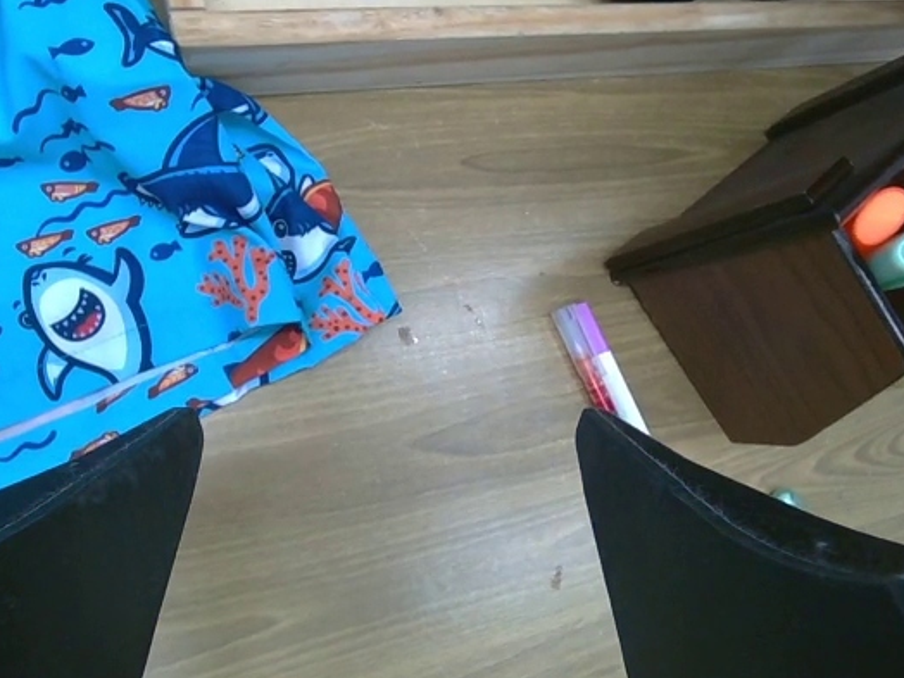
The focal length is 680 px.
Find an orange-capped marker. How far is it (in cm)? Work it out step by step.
Position in the image: (880, 218)
Opposite edges: (864, 201), (894, 232)
Span in the image = √((894 − 864)² + (232 − 201)²) = 43 px
Actual span ≈ 1.7 cm
Distance = focal length × actual span / span in the image = 680 × 1.7 / 43 = 26.9 cm
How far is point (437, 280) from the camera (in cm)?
36.2
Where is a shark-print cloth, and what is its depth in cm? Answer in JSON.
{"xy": [102, 245], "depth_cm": 31.1}
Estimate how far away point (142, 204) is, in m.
0.315
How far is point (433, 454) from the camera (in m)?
0.350
